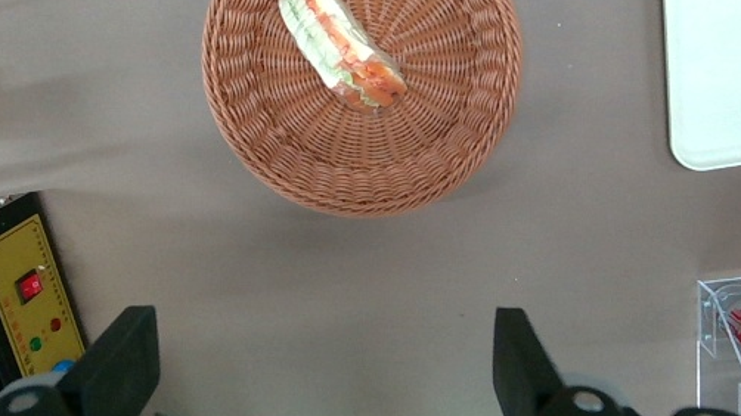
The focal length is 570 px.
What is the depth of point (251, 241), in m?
0.63
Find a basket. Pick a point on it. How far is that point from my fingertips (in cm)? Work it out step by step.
Where the fingertips would meet: at (330, 316), depth ≈ 16.3 cm
Basket: at (471, 126), depth ≈ 55.4 cm
Ahead = object depth − fingertip depth = 55.4 − 16.3 = 39.1 cm
Right of the fingertips ≈ 10.7 cm
Down from the fingertips ≈ -5.9 cm
Total distance = √(ahead² + right² + down²) = √(39.1² + 10.7² + (-5.9)²) = 41.0 cm
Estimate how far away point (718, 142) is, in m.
0.58
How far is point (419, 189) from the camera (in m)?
0.55
